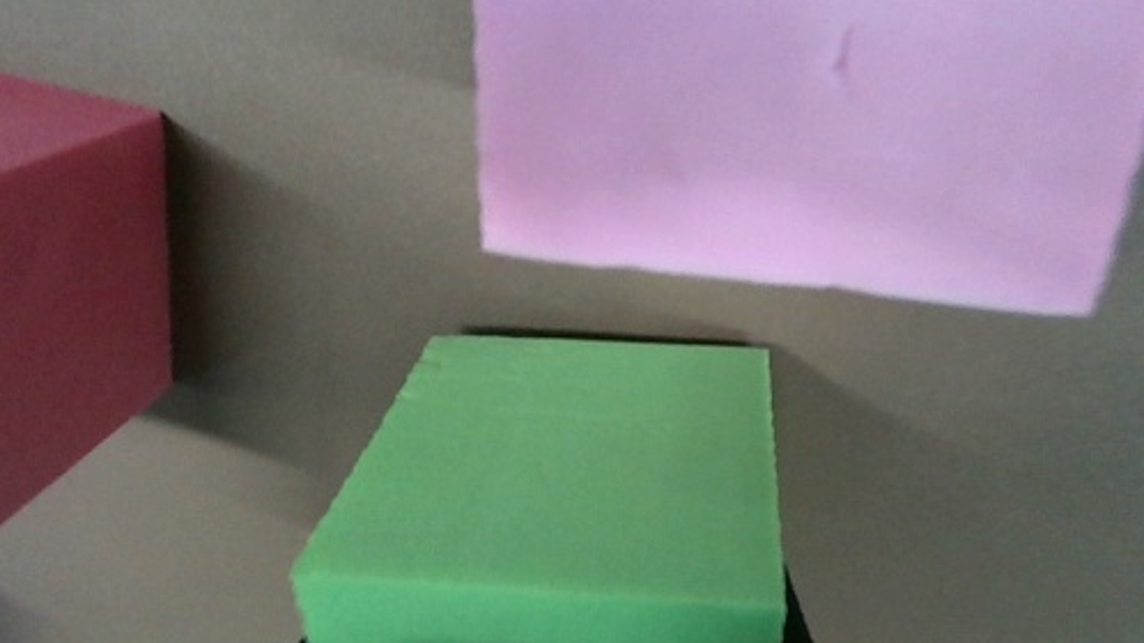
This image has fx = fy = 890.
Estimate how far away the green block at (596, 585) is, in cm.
11.2
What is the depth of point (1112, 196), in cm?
8.2
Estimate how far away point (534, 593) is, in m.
0.109
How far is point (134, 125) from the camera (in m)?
0.152
